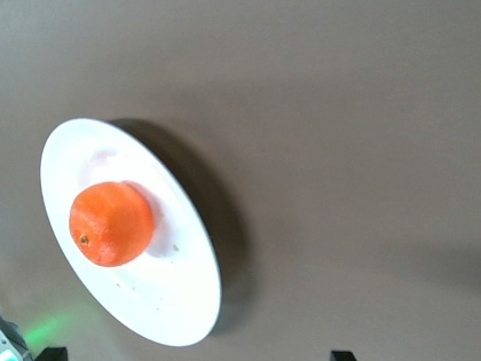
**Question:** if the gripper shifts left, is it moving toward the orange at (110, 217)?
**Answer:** Yes.

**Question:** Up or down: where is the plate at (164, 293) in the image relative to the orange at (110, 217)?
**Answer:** down

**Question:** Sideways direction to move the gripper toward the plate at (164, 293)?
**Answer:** left

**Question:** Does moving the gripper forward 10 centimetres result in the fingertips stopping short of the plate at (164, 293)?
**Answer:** Yes.

